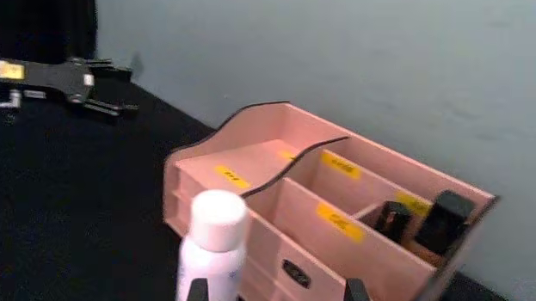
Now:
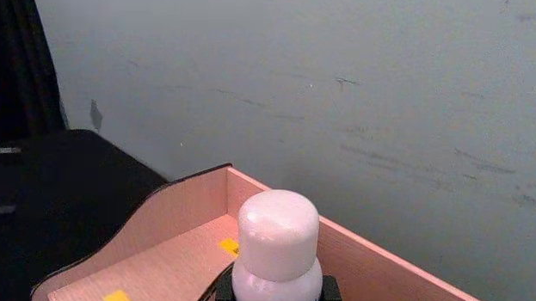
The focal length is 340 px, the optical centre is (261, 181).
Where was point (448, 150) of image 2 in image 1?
[441, 102]
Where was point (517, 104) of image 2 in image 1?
[485, 74]
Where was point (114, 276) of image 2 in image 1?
[215, 159]
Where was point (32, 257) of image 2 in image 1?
[114, 161]
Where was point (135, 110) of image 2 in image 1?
[184, 64]
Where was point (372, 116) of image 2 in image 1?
[393, 78]
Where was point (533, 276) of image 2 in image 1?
[481, 184]
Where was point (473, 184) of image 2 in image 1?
[453, 125]
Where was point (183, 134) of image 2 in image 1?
[230, 86]
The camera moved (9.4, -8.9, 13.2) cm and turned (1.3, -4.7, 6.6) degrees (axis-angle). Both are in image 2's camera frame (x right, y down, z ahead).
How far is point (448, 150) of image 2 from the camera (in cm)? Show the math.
In image 1: (441, 102)
Lens distortion: small
Corrected for the turn = (441, 102) rotated by (-1.3, 4.7, -6.6) degrees = (467, 84)
Parallax in y = 84 - 150 = -66 px
Pixels from centre = 84 - 181 = -97 px
Depth = (focal length · move down - pixels from centre · move ahead) / parallax = (340 · (-8.9) - (-97) · 13.2) / (-66) = (-3026 - (-1280.4)) / (-66) = -1745.6 / (-66) = 26.4 cm
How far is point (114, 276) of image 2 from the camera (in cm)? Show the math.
In image 1: (215, 159)
Lens distortion: small
Corrected for the turn = (215, 159) rotated by (-1.3, 4.7, -6.6) degrees = (241, 171)
Parallax in x = 241 - 114 = 127 px
Pixels from centre = 241 - 261 = -20 px
Depth = (focal length · move right - pixels from centre · move ahead) / parallax = (340 · 9.4 - (-20) · 13.2) / 127 = (3196 - (-264)) / 127 = 3460 / 127 = 27.2 cm
